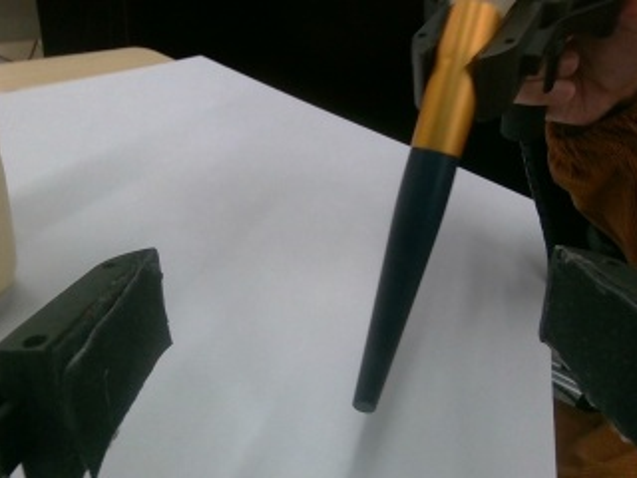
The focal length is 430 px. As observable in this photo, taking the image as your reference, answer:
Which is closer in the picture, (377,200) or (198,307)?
(198,307)

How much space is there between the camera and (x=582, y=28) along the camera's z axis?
0.154 metres

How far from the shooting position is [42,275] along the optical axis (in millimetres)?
233

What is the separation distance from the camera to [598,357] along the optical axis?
0.251ft

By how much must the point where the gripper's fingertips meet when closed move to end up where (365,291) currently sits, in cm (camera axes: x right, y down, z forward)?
(2.5, 2.9, 18.9)

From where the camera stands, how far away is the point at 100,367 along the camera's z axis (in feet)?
0.222

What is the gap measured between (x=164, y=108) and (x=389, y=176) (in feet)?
0.800

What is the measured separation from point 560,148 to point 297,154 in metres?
0.246

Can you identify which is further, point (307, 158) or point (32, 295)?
point (307, 158)

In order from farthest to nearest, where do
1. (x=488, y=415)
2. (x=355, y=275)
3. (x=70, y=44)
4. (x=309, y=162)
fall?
(x=70, y=44) → (x=309, y=162) → (x=355, y=275) → (x=488, y=415)

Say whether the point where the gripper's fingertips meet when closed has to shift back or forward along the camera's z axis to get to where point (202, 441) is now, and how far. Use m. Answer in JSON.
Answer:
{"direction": "forward", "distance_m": 0.075}

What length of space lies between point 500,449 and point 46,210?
306mm

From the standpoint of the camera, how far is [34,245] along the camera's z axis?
248 mm

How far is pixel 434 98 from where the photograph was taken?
0.449 feet

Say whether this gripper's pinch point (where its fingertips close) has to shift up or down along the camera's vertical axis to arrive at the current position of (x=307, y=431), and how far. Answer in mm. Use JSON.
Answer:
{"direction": "down", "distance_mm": 85}

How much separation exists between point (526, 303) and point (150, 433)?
29.2 cm

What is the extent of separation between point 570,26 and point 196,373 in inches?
8.46

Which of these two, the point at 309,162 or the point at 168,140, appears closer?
the point at 168,140

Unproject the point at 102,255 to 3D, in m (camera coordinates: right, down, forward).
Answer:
(-0.130, 0.010, 0.257)

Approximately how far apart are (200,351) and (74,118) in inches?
10.59

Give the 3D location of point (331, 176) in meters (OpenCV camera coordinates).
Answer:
(0.012, -0.062, 0.426)

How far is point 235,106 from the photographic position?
49.5cm

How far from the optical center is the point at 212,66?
580 millimetres

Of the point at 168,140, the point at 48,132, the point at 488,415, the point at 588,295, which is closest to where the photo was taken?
the point at 588,295

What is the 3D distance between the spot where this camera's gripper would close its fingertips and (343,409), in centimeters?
13.6

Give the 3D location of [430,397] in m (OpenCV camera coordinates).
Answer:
(0.064, 0.090, 0.246)

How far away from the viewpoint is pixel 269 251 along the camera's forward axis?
0.306 metres
